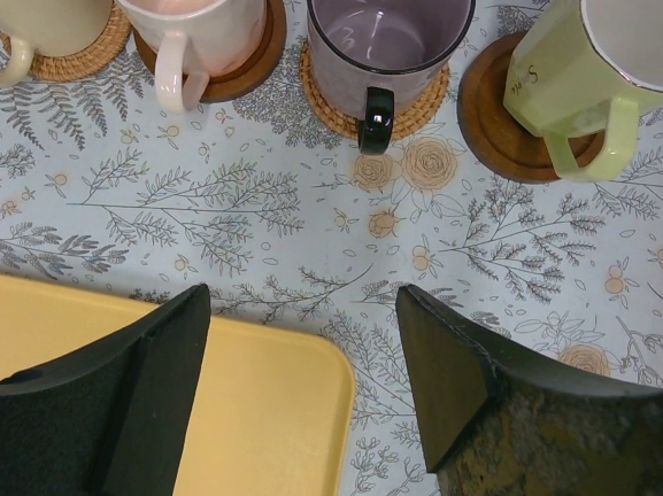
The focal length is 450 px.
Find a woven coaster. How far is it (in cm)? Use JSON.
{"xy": [419, 114], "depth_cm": 31.9}
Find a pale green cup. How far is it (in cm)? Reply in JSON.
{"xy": [588, 71], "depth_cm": 21.4}
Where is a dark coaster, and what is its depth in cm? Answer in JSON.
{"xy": [503, 146], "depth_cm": 31.3}
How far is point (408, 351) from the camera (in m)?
0.135
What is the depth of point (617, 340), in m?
0.313
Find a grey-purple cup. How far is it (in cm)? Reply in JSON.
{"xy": [388, 20], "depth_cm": 31.1}
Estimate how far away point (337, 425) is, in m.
0.306
